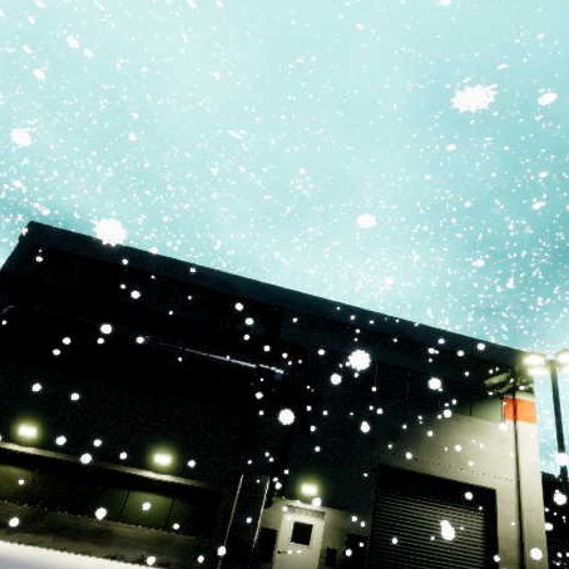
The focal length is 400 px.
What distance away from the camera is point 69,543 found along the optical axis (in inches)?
501

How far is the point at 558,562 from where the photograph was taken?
62.8 ft

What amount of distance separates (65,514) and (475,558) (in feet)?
47.3

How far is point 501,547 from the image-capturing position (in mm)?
13602

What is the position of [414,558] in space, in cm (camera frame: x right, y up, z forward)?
(478, -1010, 1344)

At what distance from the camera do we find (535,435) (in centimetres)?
1575

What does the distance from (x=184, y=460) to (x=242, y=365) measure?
12.6 feet

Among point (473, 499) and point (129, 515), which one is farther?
point (473, 499)

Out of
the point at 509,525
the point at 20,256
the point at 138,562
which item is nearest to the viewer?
the point at 138,562

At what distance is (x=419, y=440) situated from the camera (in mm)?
15373

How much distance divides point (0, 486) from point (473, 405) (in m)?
17.7

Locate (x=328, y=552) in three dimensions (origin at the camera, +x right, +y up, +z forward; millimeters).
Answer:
(1576, -9271, 12965)

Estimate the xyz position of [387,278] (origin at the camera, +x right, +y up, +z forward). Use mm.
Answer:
(1851, 49, 6880)

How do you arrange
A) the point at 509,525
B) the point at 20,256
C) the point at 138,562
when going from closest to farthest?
the point at 138,562 < the point at 509,525 < the point at 20,256

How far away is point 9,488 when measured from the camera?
13476mm

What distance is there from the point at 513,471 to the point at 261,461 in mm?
10423

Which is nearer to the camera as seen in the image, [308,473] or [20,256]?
[308,473]

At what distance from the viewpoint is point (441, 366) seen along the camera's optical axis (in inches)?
676

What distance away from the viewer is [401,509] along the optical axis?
14.3 metres

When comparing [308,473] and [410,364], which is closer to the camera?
[308,473]

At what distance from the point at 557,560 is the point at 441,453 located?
12.5m

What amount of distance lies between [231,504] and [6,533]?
6656mm

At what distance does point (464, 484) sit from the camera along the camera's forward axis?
48.4 ft
